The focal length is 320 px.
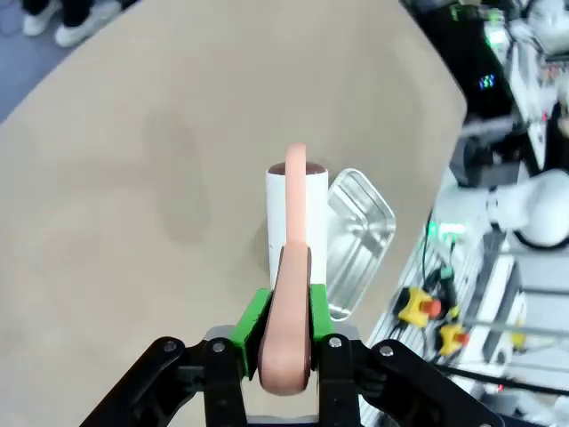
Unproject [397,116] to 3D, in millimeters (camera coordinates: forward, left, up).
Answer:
(561, -215, 190)

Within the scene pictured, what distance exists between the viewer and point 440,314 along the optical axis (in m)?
0.83

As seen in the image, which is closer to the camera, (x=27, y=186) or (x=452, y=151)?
(x=27, y=186)

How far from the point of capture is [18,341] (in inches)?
9.77

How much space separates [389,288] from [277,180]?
0.40 meters

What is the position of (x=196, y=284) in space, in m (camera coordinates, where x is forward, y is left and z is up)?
(0.363, 0.102, -0.077)

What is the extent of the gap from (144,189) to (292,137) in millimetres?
211

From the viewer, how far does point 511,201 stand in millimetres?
653

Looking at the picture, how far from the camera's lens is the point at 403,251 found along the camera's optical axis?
54.9cm

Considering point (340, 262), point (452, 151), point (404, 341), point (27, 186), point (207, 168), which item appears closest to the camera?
point (27, 186)

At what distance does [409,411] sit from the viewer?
0.09 meters

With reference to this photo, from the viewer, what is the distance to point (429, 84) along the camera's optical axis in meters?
0.63

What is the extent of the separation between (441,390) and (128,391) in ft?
0.31

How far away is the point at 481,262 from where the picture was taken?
1015 millimetres

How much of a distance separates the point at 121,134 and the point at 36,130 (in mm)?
103

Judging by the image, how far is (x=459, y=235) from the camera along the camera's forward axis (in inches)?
31.71

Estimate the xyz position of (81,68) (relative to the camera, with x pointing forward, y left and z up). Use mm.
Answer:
(297, 236, 176)

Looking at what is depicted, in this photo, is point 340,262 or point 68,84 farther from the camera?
point 340,262

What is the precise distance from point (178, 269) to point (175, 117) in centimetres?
17.7

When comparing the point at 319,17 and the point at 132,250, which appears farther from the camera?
the point at 319,17

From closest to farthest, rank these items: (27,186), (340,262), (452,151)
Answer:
(27,186) → (340,262) → (452,151)

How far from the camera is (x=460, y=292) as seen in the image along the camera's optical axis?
0.93m

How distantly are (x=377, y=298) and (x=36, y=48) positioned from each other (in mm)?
1404
